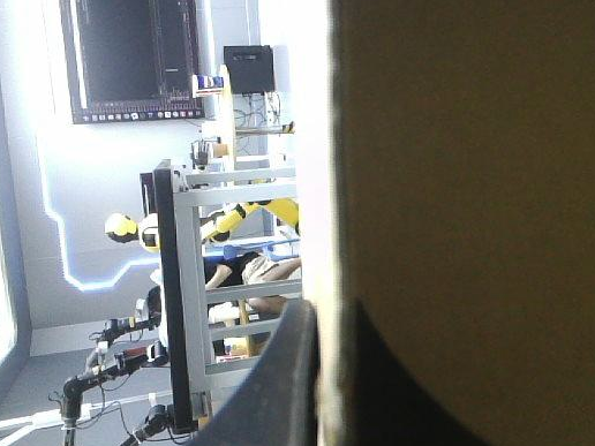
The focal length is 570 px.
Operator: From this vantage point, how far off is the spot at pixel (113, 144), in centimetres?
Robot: 571 centimetres.
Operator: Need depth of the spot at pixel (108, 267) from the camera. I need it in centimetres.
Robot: It's roughly 585 centimetres from the lens.
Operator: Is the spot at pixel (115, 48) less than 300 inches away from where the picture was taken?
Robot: yep
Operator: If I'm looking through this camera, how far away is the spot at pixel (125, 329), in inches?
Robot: It's 93 inches away.
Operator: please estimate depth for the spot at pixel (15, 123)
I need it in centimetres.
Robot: It's 554 centimetres away.
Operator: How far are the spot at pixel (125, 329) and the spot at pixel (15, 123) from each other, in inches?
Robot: It's about 157 inches.
